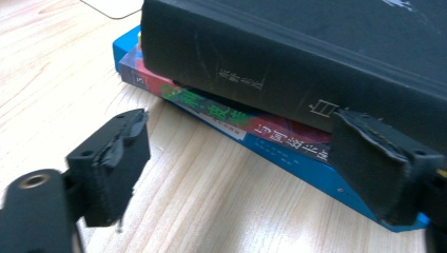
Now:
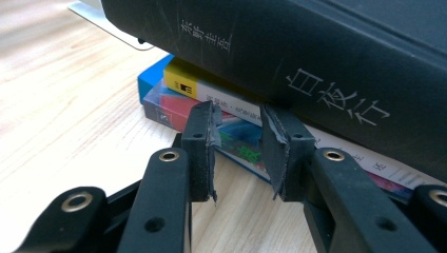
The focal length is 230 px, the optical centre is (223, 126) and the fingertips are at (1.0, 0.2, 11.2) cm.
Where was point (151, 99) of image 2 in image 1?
[126, 62]
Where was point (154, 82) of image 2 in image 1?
[129, 48]
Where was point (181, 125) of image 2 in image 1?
[158, 89]
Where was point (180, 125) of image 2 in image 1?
[157, 89]
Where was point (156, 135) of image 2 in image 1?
[133, 100]
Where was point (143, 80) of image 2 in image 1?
[118, 46]
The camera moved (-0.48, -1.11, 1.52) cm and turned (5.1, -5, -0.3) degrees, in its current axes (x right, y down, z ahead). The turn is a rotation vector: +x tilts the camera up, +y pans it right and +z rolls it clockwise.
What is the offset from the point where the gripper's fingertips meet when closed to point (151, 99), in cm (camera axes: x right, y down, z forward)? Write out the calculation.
Same point in image 1: (126, 62)
Lens distortion: small
Corrected for the turn = (126, 62) rotated by (-5.1, 5, 0.3) degrees = (151, 85)
Parallax in y = 85 − 99 = -14 px
Pixels from centre = 85 − 126 = -41 px
Depth = (focal length × move down − pixels from centre × move ahead) / parallax = (230 × (-1.11) − (-41) × 1.52) / (-14) = (-255.3 − (-62.32)) / (-14) = -192.98 / (-14) = 13.8 cm
Right of the camera = (x − centre x) × depth / focal length = (151 − 223) × 13.8 / 230 = -4.3 cm
Down from the camera = (y − centre y) × depth / focal length = (99 − 126) × 13.8 / 230 = -1.6 cm
From the fingertips = (right, down, depth) − fingertips = (-4.3, -1.6, 13.8) − (1.0, 0.2, 11.2) = (-5.3, -1.8, 2.6) cm
Between the fingers? no
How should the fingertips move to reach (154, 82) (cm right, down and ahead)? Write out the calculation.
Same point in image 1: (129, 48)
Lens distortion: small
Corrected for the turn = (129, 48) rotated by (-5.1, 5, 0.3) degrees = (154, 72)
Parallax in y = 72 − 82 = -10 px
Pixels from centre = 72 − 126 = -54 px
Depth = (focal length × move down − pixels from centre × move ahead) / parallax = (230 × (-1.11) − (-54) × 1.52) / (-10) = (-255.3 − (-82.08)) / (-10) = -173.22 / (-10) = 17.3 cm
Right of the camera = (x − centre x) × depth / focal length = (154 − 223) × 17.3 / 230 = -5.2 cm
Down from the camera = (y − centre y) × depth / focal length = (82 − 126) × 17.3 / 230 = -3.3 cm
From the fingertips = (right, down, depth) − fingertips = (-5.2, -3.3, 17.3) − (1.0, 0.2, 11.2) = (-6.2, -3.5, 6.1) cm
Between the fingers? no
